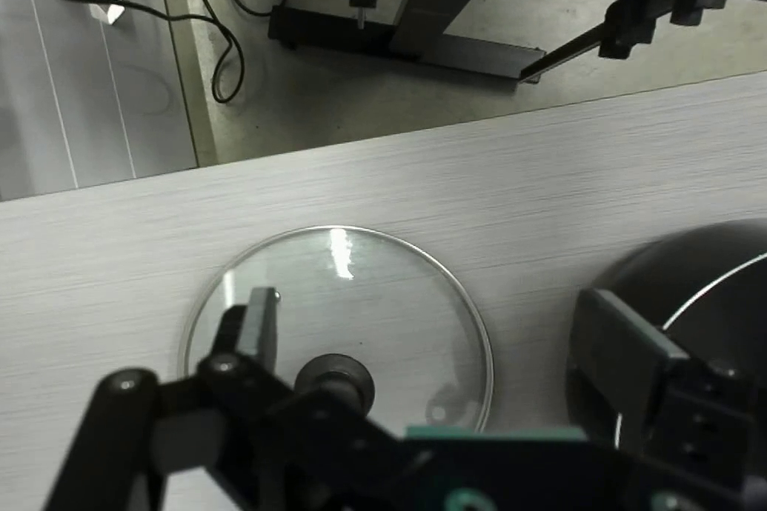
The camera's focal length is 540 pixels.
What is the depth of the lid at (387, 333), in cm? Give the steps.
True span: about 23.1 cm
Edges: (210, 284), (492, 362)
Apparent span = sqrt((492 - 210)^2 + (362 - 284)^2) = 293 px
Depth = focal length * true span / apparent span = 540 * 23.1 / 293 = 42.6 cm
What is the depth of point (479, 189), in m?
0.409
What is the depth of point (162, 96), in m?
1.138
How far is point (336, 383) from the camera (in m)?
0.381
